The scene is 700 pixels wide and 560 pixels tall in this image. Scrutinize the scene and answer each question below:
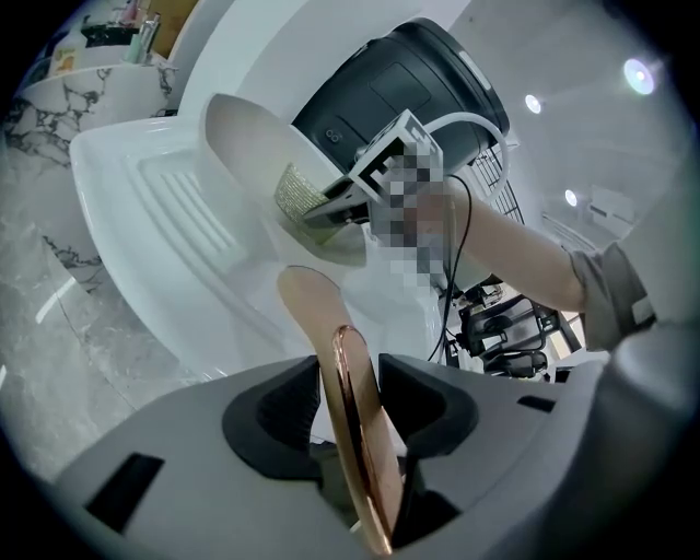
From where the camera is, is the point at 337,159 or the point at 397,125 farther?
the point at 337,159

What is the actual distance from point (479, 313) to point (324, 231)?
1.524m

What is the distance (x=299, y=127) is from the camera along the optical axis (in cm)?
42.9

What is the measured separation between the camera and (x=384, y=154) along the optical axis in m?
0.122

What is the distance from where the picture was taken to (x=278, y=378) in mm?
61

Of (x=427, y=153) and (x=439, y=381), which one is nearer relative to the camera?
(x=439, y=381)

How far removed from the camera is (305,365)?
2.98 inches

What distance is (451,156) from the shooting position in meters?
0.433

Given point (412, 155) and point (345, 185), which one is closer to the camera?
point (412, 155)

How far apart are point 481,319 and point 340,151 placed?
1.527 m

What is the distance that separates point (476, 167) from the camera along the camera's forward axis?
405.1cm

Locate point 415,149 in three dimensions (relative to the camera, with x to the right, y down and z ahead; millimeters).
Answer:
(56, -107, 114)

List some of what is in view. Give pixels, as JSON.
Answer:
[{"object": "black appliance", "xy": [395, 77]}]

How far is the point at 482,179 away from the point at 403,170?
671.2cm

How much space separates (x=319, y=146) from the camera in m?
0.462

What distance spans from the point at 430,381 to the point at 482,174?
6.864m

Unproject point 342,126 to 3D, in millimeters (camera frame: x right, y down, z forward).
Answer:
(-19, -472, 414)

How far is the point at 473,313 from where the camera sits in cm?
123.5
